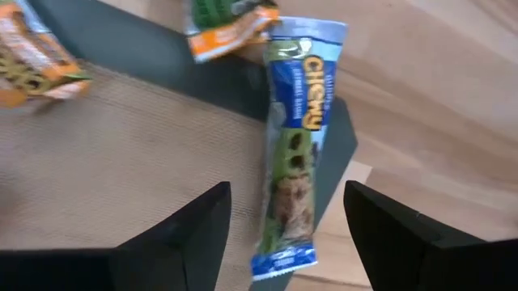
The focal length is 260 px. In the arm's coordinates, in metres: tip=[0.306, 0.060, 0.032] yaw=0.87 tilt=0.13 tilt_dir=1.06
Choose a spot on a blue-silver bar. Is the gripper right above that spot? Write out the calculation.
Blue-silver bar: pixel (295, 141)
Spot straight below the gripper: (277, 168)
Error right in the image ≈ 0.008 m
Error up in the image ≈ 0.014 m
Image right, in the arm's axes = (cos(yaw), sin(yaw)) = (cos(0.87), sin(0.87)) = (0.645, 0.764)
Image up, in the arm's axes = (-sin(yaw), cos(yaw)) = (-0.764, 0.645)
Move = error right · image right + error up · image up = 0.008 · (0.645, 0.764) + 0.014 · (-0.764, 0.645) = (-0.006, 0.015) m
Target = tip + move = (0.306, 0.060) + (-0.006, 0.015) = (0.300, 0.075) m
Distance to move = √((-0.006)² + 0.015²) = 0.016 m
Lined up (within 0.02 m)? 0.016 < 0.02, so yes
